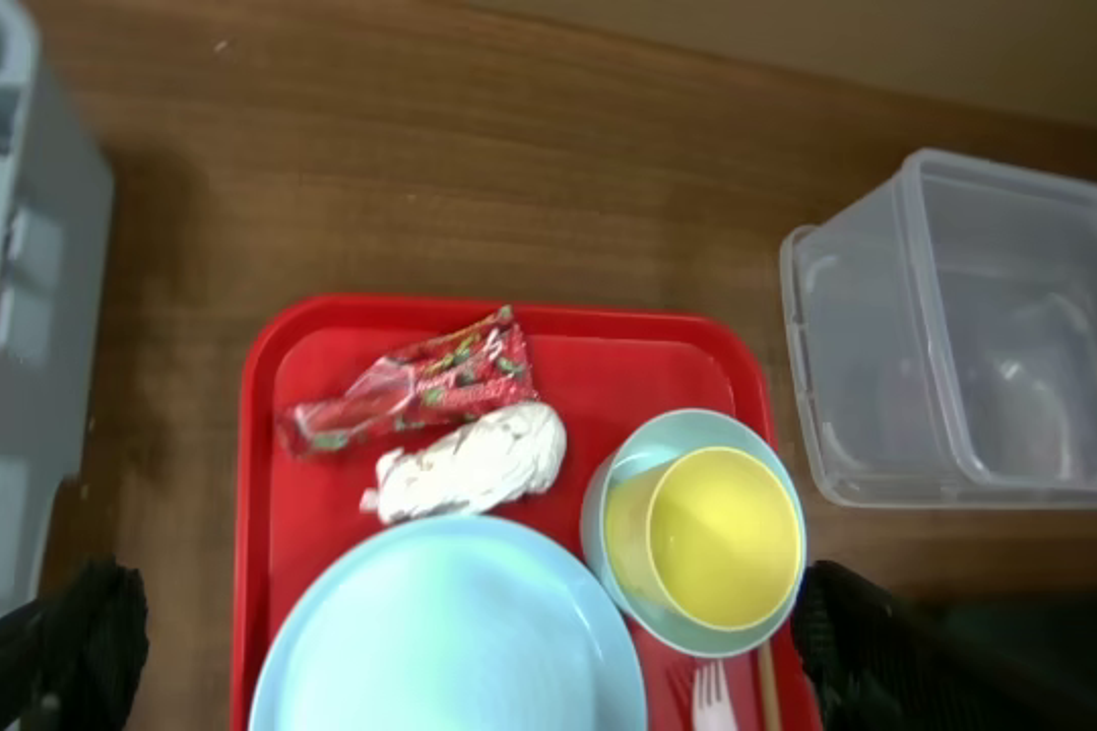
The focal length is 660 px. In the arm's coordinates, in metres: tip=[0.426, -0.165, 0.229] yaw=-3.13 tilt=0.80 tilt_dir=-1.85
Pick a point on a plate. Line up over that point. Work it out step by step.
Plate: at (454, 632)
Spot straight below the gripper: (329, 577)
Offset right in the image ≈ 0.063 m
Offset up in the image ≈ -0.025 m
Image right, in the arm's axes = (cos(yaw), sin(yaw)) = (cos(-3.13), sin(-3.13)) = (-1.000, -0.012)
Image up, in the arm's axes = (-sin(yaw), cos(yaw)) = (0.012, -1.000)
Move = offset right × image right + offset up × image up = 0.063 × (-1.000, -0.012) + (-0.025) × (0.012, -1.000) = (-0.063, 0.024) m
New position = tip + move = (0.426, -0.165) + (-0.063, 0.024) = (0.363, -0.141) m
Length of the move = √((-0.063)² + 0.024²) = 0.067 m
Lined up already (within 0.02 m)? 0.067 ≥ 0.02, so no
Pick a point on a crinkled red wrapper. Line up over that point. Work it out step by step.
Crinkled red wrapper: at (454, 376)
Spot straight below the gripper: (329, 577)
Offset right in the image ≈ 0.057 m
Offset up in the image ≈ 0.099 m
Image right, in the arm's axes = (cos(yaw), sin(yaw)) = (cos(-3.13), sin(-3.13)) = (-1.000, -0.012)
Image up, in the arm's axes = (-sin(yaw), cos(yaw)) = (0.012, -1.000)
Move = offset right × image right + offset up × image up = 0.057 × (-1.000, -0.012) + 0.099 × (0.012, -1.000) = (-0.056, -0.100) m
New position = tip + move = (0.426, -0.165) + (-0.056, -0.100) = (0.370, -0.265) m
Length of the move = √((-0.056)² + (-0.100)²) = 0.115 m
Lined up already (within 0.02 m)? 0.115 ≥ 0.02, so no
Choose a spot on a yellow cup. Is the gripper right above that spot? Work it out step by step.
Yellow cup: at (701, 516)
Spot straight below the gripper: (329, 577)
Offset right in the image ≈ 0.151 m
Offset up in the image ≈ 0.027 m
Image right, in the arm's axes = (cos(yaw), sin(yaw)) = (cos(-3.13), sin(-3.13)) = (-1.000, -0.012)
Image up, in the arm's axes = (-sin(yaw), cos(yaw)) = (0.012, -1.000)
Move = offset right × image right + offset up × image up = 0.151 × (-1.000, -0.012) + 0.027 × (0.012, -1.000) = (-0.151, -0.029) m
New position = tip + move = (0.426, -0.165) + (-0.151, -0.029) = (0.275, -0.194) m
Length of the move = √((-0.151)² + (-0.029)²) = 0.154 m
Lined up (within 0.02 m)? 0.154 ≥ 0.02, so no
